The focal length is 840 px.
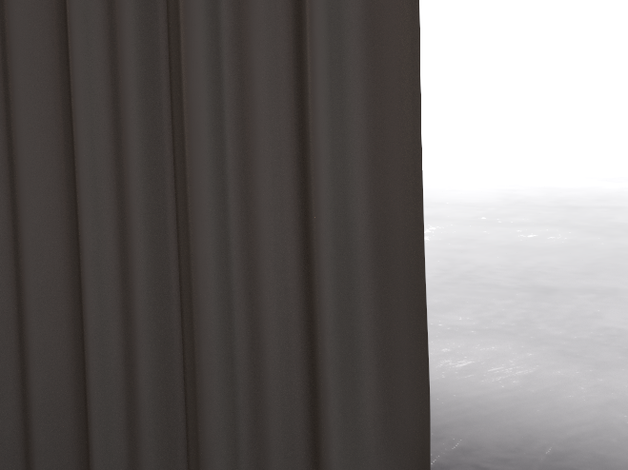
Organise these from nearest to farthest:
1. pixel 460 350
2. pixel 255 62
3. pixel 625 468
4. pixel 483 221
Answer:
1. pixel 255 62
2. pixel 625 468
3. pixel 460 350
4. pixel 483 221

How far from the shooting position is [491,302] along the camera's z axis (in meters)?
3.58

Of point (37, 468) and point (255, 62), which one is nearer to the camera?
point (255, 62)

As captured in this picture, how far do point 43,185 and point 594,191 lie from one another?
237 inches

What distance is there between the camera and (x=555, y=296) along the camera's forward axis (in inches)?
144

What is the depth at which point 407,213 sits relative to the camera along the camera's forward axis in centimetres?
63

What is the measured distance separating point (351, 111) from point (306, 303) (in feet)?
0.55

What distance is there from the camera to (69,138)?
746 mm

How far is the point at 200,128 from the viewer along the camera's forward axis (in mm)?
676

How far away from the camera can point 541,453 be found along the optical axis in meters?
2.26

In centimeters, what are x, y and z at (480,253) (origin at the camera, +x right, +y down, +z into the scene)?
(87, 9, 444)

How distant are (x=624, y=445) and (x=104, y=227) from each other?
6.32 feet

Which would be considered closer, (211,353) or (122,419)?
(211,353)

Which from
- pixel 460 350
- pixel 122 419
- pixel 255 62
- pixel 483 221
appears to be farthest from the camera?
pixel 483 221

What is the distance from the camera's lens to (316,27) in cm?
62

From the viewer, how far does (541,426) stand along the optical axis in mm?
2417

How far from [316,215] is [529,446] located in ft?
6.02

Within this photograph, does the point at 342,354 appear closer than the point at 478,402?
Yes

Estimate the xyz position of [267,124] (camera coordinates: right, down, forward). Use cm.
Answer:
(-4, -9, 68)

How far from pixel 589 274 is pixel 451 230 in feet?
3.73

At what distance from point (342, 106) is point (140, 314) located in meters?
0.27

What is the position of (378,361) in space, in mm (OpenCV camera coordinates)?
(51, 100, 687)

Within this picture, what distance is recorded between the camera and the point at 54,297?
0.78 metres
